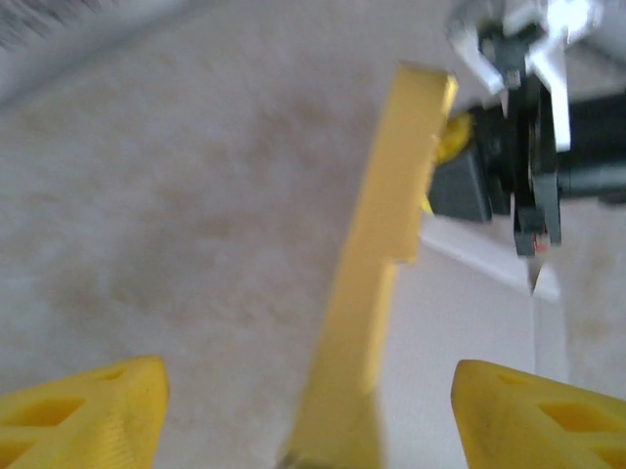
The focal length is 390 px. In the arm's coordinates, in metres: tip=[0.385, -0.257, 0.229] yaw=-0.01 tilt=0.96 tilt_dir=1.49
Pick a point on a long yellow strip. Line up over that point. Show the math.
Long yellow strip: at (335, 430)
Spot straight below the gripper: (279, 423)
Error right in the image ≈ 0.013 m
Error up in the image ≈ -0.010 m
Image right, in the arm's axes = (cos(yaw), sin(yaw)) = (cos(-0.01), sin(-0.01)) = (1.000, -0.010)
Image up, in the arm's axes = (-sin(yaw), cos(yaw)) = (0.010, 1.000)
Move = error right × image right + error up × image up = 0.013 × (1.000, -0.010) + (-0.010) × (0.010, 1.000) = (0.013, -0.010) m
Target = tip + move = (0.385, -0.257) + (0.013, -0.010) = (0.398, -0.267) m
Distance to move = √(0.013² + (-0.010)²) = 0.016 m
Already lined up (within 0.02 m)? 0.016 < 0.02, so yes
